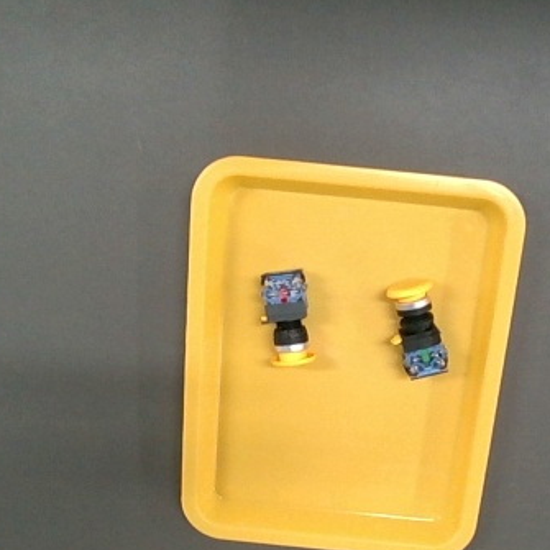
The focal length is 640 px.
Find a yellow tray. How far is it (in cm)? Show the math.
Position in the image: (343, 453)
Endpoints: (325, 547), (362, 170)
Span in the image = √((362 − 325)² + (547 − 170)²) = 379 px
Physical span ≈ 32.9 cm
Distance from the camera = focal length × physical span / span in the image = 640 × 32.9 / 379 = 55.6 cm
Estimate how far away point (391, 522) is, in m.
0.59
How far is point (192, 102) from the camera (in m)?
0.51
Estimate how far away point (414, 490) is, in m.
0.58
